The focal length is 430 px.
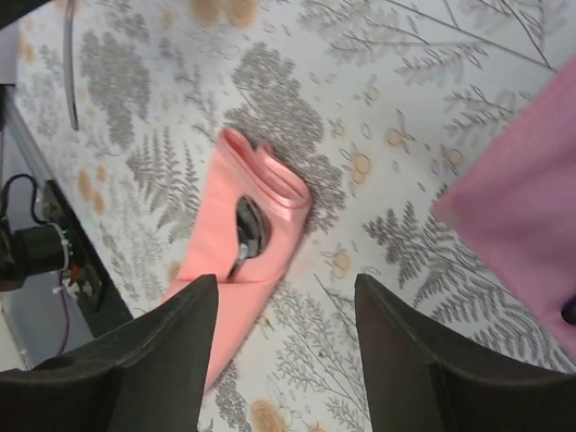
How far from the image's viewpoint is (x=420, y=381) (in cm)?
7.1

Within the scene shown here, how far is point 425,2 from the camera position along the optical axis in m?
0.201

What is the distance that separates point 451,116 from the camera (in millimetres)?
200

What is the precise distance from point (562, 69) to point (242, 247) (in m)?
0.208

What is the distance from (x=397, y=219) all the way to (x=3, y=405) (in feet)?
0.675

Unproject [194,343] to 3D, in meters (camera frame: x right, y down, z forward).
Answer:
(-0.024, 0.032, 0.108)

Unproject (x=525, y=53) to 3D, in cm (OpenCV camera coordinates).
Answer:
(9.8, -6.7, 17.6)

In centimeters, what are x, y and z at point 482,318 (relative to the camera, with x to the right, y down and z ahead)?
(9.4, 4.9, 20.3)

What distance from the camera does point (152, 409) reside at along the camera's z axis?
0.077 m

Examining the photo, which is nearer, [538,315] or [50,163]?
[538,315]

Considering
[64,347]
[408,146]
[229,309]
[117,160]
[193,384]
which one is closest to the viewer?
[193,384]

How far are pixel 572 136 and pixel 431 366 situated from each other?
5.07 inches

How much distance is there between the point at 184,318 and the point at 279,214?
0.524 feet

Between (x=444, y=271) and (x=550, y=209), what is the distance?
0.061 metres

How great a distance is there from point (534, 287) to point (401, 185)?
0.078 m

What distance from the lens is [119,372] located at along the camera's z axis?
6.5 centimetres

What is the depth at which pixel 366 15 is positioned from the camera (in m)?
0.224

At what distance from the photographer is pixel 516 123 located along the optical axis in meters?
0.172

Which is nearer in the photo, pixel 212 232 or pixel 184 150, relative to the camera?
pixel 212 232

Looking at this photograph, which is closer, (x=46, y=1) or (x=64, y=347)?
(x=46, y=1)

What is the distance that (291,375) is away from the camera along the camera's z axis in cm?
30.6

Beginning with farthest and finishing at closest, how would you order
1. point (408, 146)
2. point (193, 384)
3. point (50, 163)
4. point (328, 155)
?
point (50, 163), point (328, 155), point (408, 146), point (193, 384)

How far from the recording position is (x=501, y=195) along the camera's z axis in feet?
0.568
